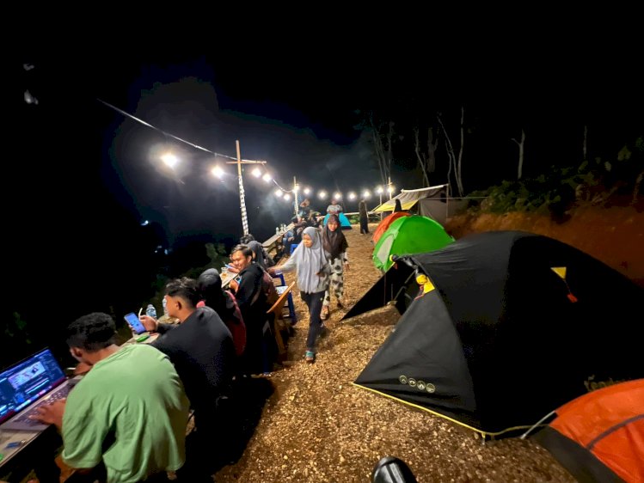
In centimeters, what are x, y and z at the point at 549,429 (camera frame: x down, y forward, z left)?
(184, 276, -223)

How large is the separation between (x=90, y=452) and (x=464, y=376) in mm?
3163

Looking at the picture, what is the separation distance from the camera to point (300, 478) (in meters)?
2.85

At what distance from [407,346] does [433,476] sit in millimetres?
1214

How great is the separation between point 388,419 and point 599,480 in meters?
1.86

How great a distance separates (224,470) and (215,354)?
4.21ft

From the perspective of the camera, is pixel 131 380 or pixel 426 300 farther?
pixel 426 300

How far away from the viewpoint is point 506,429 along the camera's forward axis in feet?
9.38

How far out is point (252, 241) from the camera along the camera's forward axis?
726cm

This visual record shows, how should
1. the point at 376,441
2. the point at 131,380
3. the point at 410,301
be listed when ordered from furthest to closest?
the point at 410,301 → the point at 376,441 → the point at 131,380

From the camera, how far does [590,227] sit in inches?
320

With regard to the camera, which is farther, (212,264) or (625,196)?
(212,264)

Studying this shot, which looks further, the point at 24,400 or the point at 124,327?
the point at 124,327

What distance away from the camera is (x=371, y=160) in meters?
38.3

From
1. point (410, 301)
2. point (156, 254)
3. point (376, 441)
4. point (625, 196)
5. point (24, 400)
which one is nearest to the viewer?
point (24, 400)

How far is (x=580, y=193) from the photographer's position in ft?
30.3

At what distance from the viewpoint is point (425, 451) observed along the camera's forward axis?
301cm

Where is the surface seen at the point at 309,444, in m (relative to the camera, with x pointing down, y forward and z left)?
(2.31, 3.21, 0.14)

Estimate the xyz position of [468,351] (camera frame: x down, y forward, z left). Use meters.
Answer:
(1.14, 2.92, -1.51)

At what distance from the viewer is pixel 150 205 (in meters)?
20.2

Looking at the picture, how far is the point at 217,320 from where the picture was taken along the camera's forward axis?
9.87 ft

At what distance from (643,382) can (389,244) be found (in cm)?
575

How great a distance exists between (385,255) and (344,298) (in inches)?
67.7
